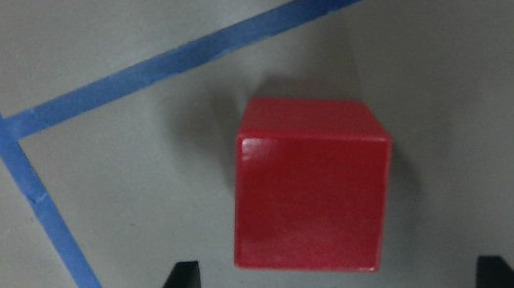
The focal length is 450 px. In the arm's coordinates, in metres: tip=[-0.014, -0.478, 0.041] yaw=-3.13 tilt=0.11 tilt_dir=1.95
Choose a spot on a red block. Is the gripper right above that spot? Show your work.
Red block: at (311, 197)
Where the gripper would land: (335, 268)
Gap right in the image ≈ -0.009 m
Gap up in the image ≈ 0.032 m
Image right, in the arm's axes = (cos(yaw), sin(yaw)) = (cos(-3.13), sin(-3.13)) = (-1.000, -0.012)
Image up, in the arm's axes = (-sin(yaw), cos(yaw)) = (0.012, -1.000)
Move = gap right * image right + gap up * image up = -0.009 * (-1.000, -0.012) + 0.032 * (0.012, -1.000) = (0.009, -0.032) m
Goal = tip + move = (-0.014, -0.478) + (0.009, -0.032) = (-0.005, -0.510) m
Distance to move = sqrt(0.009^2 + (-0.032)^2) = 0.033 m
Lined up (within 0.02 m)? 0.033 >= 0.02, so no
